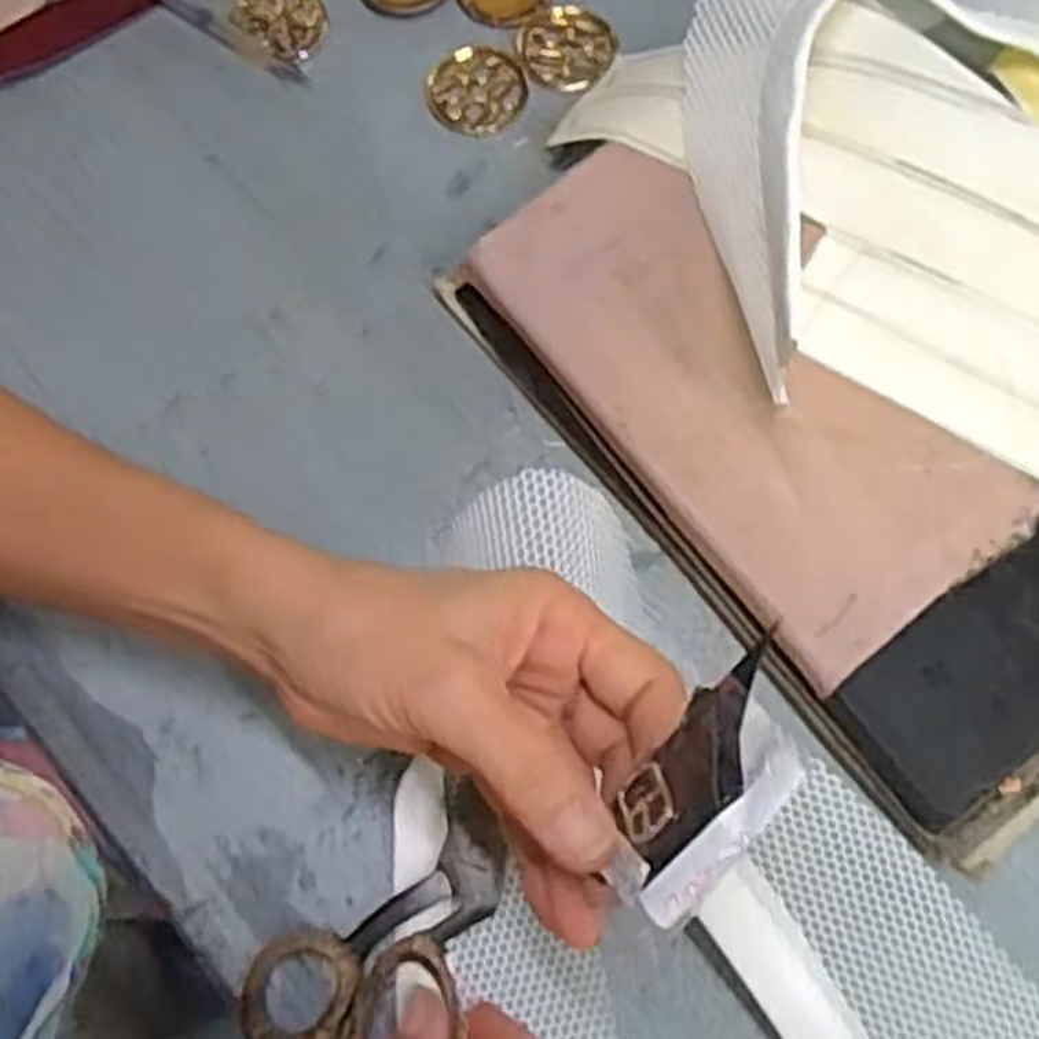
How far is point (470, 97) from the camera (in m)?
0.501
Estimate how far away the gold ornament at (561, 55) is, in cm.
50.9
